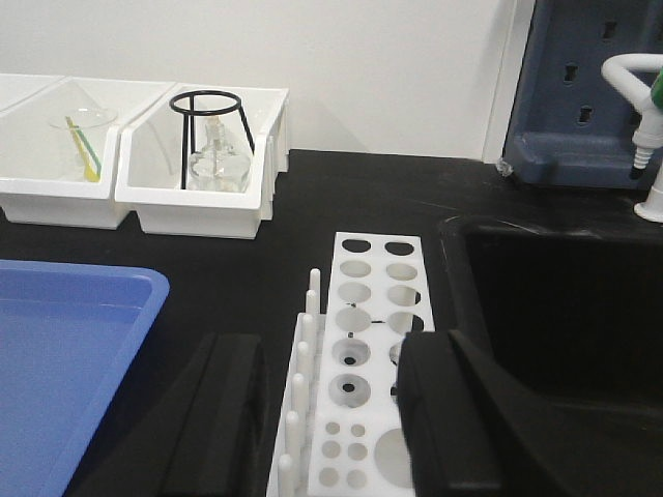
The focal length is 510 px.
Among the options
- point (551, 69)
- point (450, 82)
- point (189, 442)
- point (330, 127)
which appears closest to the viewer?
point (189, 442)

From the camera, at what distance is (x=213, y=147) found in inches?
23.98

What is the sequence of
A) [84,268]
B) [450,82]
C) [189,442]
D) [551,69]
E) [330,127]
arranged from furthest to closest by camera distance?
[330,127] → [450,82] → [551,69] → [84,268] → [189,442]

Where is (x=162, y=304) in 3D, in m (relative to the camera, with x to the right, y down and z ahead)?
(-0.142, 0.059, 0.435)

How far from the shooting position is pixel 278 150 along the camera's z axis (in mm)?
690

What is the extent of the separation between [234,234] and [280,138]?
171 millimetres

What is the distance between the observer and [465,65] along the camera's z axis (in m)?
0.72

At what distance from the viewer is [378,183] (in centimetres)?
70.4

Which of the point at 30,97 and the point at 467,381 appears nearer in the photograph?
the point at 467,381

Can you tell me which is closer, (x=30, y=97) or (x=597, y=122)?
(x=30, y=97)

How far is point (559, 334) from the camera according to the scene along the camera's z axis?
2.184 ft

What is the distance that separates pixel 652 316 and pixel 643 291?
4.1 centimetres

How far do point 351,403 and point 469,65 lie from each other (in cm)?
57.9

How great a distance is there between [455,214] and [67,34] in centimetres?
60.3

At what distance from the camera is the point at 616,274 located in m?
0.61

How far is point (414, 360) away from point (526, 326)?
614mm

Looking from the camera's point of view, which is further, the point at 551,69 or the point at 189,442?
the point at 551,69

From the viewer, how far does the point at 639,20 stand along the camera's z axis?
2.094ft

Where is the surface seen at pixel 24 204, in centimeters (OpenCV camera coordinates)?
(-34.0, -3.5, 57.4)

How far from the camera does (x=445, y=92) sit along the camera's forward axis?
737 millimetres

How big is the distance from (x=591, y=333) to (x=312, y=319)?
45.8cm

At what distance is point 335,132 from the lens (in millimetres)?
783

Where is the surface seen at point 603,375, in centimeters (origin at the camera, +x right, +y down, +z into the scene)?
(36.3, 18.6, 68.8)
